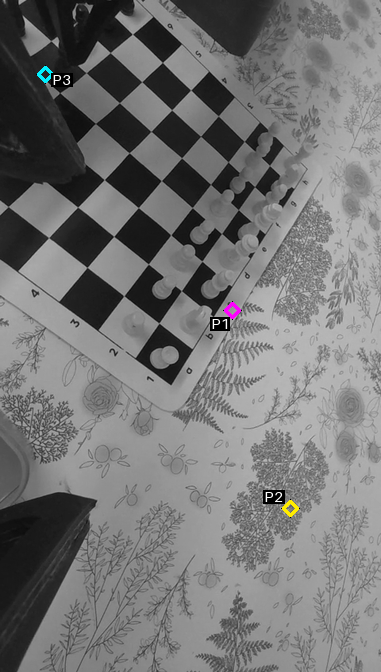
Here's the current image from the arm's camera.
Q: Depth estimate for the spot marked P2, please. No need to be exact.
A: 31cm
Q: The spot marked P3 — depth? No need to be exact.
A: 29cm
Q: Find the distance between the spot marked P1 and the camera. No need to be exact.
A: 32cm
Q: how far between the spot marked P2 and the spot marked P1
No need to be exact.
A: 19cm
